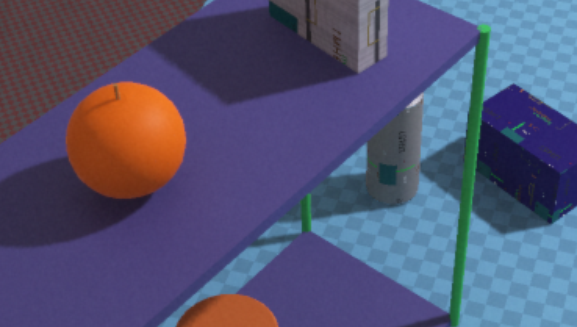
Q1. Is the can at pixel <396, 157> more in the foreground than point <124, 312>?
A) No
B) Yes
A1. A)

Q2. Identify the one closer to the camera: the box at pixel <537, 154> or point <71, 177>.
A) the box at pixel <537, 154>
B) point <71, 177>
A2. B)

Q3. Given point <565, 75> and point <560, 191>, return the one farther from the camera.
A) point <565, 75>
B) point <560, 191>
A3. A)

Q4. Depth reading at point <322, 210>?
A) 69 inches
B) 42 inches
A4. B)

